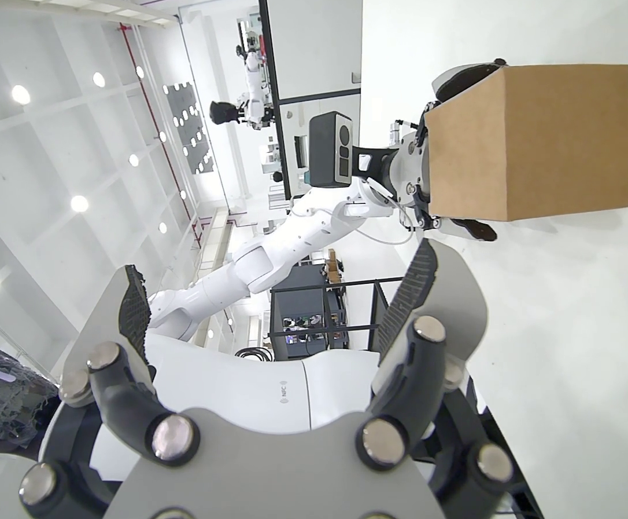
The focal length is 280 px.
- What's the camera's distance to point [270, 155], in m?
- approximately 6.30 m
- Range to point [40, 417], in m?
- approximately 0.41 m
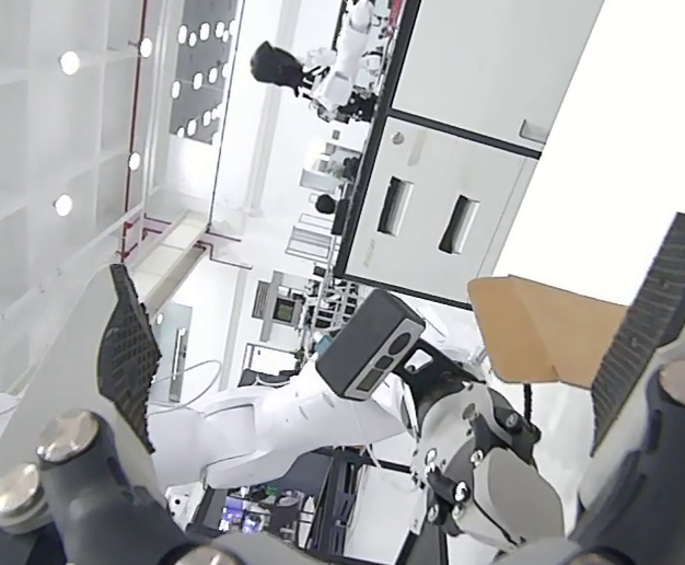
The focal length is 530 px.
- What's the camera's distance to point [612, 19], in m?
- approximately 0.54 m
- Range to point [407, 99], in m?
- approximately 0.87 m
